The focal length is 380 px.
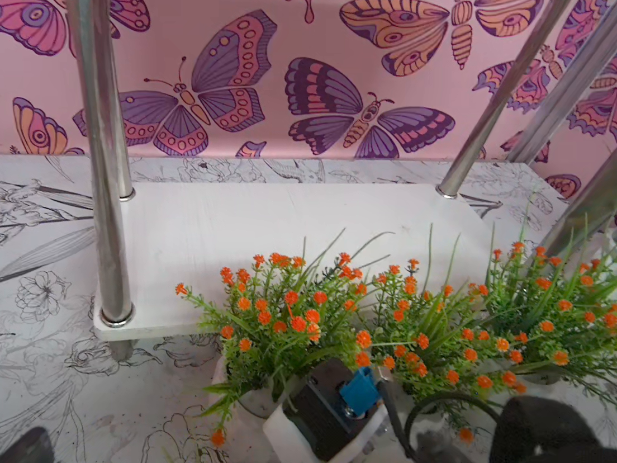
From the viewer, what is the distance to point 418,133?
31.73 inches

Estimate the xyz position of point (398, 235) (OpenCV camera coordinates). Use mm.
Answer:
(106, 4, 502)

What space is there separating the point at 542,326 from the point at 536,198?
56.0 centimetres

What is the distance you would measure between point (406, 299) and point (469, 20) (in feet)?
1.895

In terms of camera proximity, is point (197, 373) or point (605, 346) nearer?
point (605, 346)

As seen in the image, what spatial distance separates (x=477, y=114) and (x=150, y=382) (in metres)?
0.765

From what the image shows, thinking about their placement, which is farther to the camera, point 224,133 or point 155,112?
point 224,133

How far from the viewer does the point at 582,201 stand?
43.9cm

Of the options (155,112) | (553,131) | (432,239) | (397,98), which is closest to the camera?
(432,239)

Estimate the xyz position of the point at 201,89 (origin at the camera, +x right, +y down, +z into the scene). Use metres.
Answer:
(-0.177, -0.215, 0.591)

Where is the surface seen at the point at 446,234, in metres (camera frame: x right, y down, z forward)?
(0.171, 0.003, 0.532)

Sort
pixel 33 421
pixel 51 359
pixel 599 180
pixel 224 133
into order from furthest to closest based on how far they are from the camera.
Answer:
1. pixel 224 133
2. pixel 599 180
3. pixel 51 359
4. pixel 33 421

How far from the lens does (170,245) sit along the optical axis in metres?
0.384

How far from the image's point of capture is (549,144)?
2.947ft

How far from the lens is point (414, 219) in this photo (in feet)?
1.756

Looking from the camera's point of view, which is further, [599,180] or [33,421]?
[599,180]

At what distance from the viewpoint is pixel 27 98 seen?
1.621 ft

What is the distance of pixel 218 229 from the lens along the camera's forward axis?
42.1 centimetres

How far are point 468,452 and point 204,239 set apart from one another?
30.6 centimetres

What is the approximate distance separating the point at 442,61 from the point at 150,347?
65.9cm

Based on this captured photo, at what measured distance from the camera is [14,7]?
1.399ft

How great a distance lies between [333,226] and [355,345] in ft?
0.868

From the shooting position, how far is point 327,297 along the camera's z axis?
25.7 centimetres
